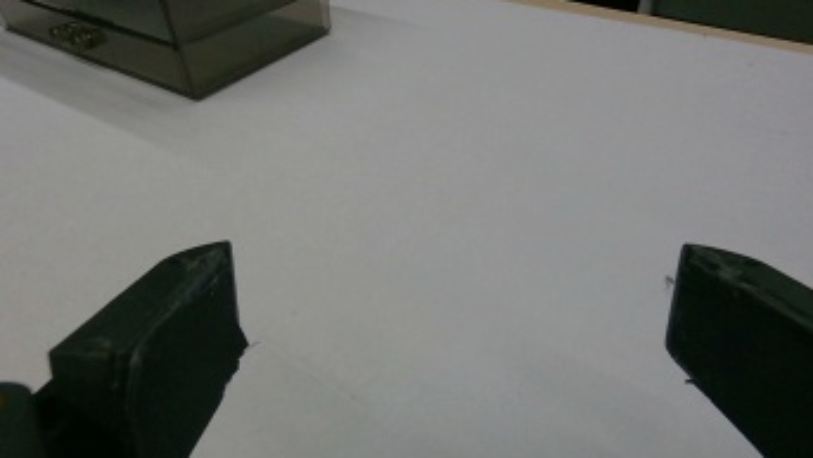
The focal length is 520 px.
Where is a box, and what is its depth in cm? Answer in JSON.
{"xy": [159, 3], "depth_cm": 28.2}
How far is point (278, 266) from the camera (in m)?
0.209
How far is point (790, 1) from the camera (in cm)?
115.3
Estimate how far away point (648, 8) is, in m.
1.409
